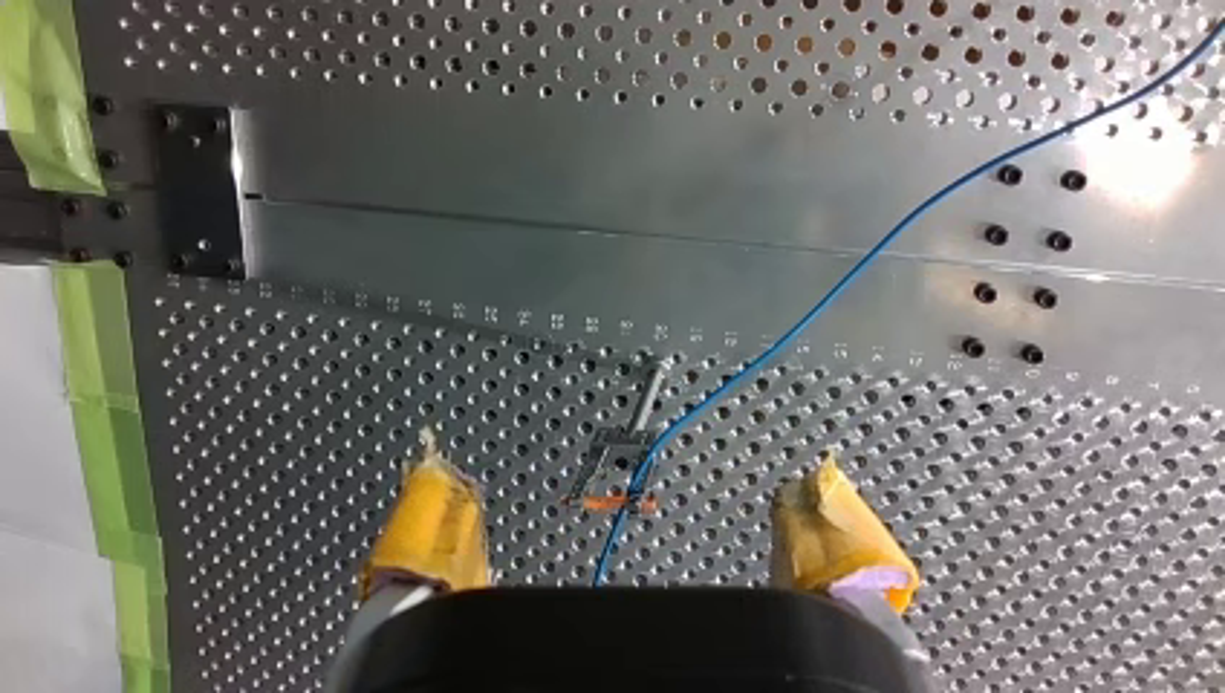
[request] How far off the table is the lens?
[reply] about 46.9 centimeters
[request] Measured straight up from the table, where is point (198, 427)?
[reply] about 0.0 centimeters
